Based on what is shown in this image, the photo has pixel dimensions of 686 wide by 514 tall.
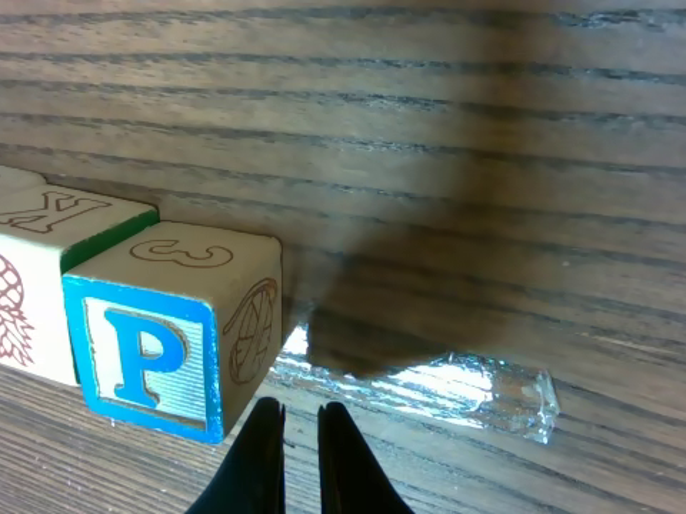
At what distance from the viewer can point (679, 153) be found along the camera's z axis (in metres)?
0.08

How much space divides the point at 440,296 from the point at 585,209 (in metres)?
0.03

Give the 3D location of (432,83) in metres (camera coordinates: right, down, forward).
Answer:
(0.015, -0.030, 0.080)

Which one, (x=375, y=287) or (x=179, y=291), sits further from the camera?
(x=375, y=287)

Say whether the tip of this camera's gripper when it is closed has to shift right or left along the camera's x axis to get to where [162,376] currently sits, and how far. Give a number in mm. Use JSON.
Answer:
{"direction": "left", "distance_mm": 26}

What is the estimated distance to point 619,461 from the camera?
10.0cm

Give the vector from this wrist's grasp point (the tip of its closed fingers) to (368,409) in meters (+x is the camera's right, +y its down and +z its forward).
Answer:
(0.012, 0.001, 0.015)

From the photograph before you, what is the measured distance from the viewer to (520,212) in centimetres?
8.5

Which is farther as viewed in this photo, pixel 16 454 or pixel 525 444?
pixel 16 454

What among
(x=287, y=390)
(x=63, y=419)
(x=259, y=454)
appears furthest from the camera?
(x=63, y=419)

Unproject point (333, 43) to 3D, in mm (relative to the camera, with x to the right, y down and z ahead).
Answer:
(-2, -38, 81)

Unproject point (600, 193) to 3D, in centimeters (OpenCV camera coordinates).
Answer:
(4.4, -1.1, 8.1)

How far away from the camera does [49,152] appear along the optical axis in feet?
0.34

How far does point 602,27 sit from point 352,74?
0.04 m

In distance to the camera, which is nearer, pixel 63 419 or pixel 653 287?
pixel 653 287

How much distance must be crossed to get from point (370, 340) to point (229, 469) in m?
0.04

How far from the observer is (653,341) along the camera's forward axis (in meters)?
0.09

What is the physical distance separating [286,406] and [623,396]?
0.240 ft

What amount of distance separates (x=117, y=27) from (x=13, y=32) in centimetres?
2.7

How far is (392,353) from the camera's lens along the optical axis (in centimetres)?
10.2

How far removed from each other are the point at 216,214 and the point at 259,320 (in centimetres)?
2.6

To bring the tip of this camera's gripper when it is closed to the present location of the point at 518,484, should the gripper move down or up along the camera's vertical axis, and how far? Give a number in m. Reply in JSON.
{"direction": "down", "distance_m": 0.018}

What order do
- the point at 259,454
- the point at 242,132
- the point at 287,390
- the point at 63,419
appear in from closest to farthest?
the point at 259,454, the point at 242,132, the point at 287,390, the point at 63,419

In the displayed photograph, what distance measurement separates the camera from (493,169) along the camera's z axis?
8.3 cm

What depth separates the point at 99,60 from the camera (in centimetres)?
9.2

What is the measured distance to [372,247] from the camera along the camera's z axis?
0.09m

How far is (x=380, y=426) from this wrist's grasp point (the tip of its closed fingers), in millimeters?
22
